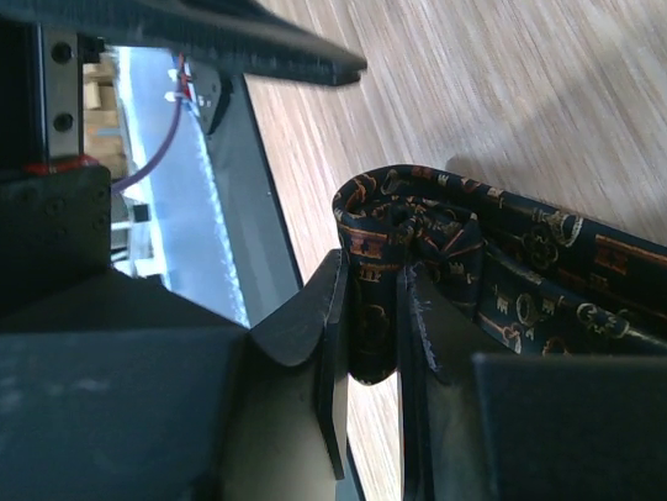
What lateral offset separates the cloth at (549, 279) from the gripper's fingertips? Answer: Roughly 1.8 inches right.
